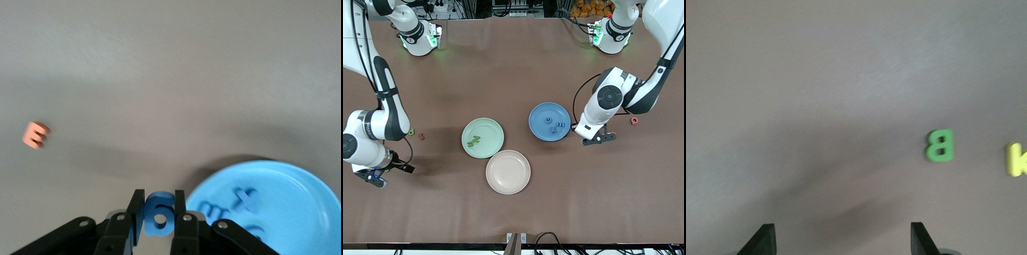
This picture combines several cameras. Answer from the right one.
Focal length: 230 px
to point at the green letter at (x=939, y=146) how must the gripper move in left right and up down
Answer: That's 90 millimetres right and 49 millimetres up.
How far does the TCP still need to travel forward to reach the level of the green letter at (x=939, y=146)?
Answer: 62 millimetres from the fingertips.
